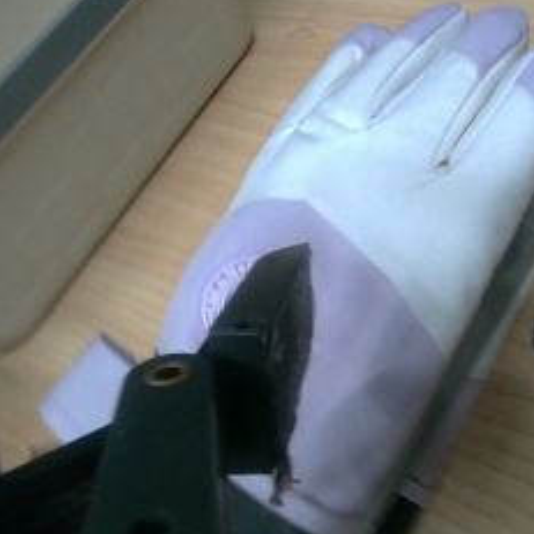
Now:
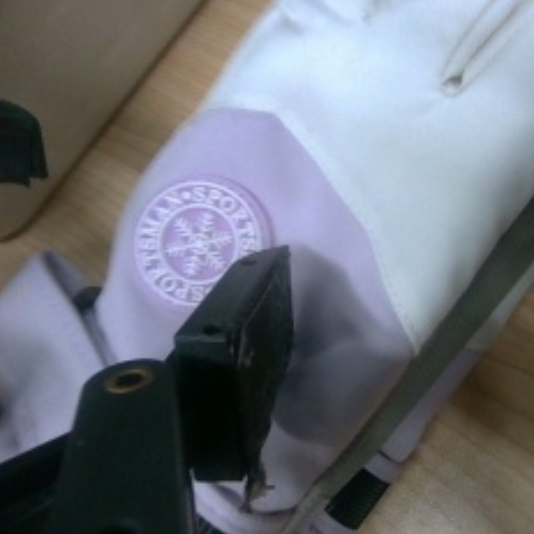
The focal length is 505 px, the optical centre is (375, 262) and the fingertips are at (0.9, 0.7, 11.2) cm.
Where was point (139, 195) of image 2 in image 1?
[198, 272]
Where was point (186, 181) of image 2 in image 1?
[241, 257]
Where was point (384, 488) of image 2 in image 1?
[419, 513]
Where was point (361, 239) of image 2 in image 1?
[388, 286]
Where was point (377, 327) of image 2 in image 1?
[411, 347]
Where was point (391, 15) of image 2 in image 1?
[387, 123]
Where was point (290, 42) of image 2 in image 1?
[308, 148]
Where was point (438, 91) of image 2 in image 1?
[432, 172]
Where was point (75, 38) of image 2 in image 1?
[85, 161]
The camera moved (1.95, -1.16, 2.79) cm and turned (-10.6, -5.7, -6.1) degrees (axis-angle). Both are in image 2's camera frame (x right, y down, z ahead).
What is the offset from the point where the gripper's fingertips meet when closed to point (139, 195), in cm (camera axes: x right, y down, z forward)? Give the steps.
Same point in image 1: (198, 272)
Lens distortion: small
With the camera's turn undone = (198, 272) rotated by (10.6, 5.7, 6.1) degrees = (255, 163)
Parallax in x = 255 - 139 = 116 px
Pixels from centre = 255 - 375 = -120 px
Depth = (focal length * move right - pixels from centre * move ahead) / parallax = (505 * 1.95 - (-120) * 2.79) / 116 = (984.75 - (-334.8)) / 116 = 1319.55 / 116 = 11.4 cm
Right of the camera = (x - centre x) * depth / focal length = (139 - 375) * 11.4 / 505 = -5.3 cm
Down from the camera = (y - centre y) * depth / focal length = (195 - 262) * 11.4 / 505 = -1.5 cm
From the fingertips = (right, down, depth) - fingertips = (-5.3, -1.5, 11.4) - (0.9, 0.7, 11.2) = (-6.2, -2.2, 0.2) cm
Is that point where the fingertips would close? no
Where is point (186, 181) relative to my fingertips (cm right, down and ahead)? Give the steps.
Same point in image 1: (241, 257)
Lens distortion: small
With the camera's turn undone = (241, 257) rotated by (10.6, 5.7, 6.1) degrees = (298, 152)
Parallax in x = 298 - 186 = 112 px
Pixels from centre = 298 - 375 = -77 px
Depth = (focal length * move right - pixels from centre * move ahead) / parallax = (505 * 1.95 - (-77) * 2.79) / 112 = (984.75 - (-214.83)) / 112 = 1199.58 / 112 = 10.7 cm
Right of the camera = (x - centre x) * depth / focal length = (186 - 375) * 10.7 / 505 = -4.0 cm
Down from the camera = (y - centre y) * depth / focal length = (181 - 262) * 10.7 / 505 = -1.7 cm
From the fingertips = (right, down, depth) - fingertips = (-4.0, -1.7, 10.7) - (0.9, 0.7, 11.2) = (-4.9, -2.4, -0.5) cm
Is that point where the fingertips would close? no
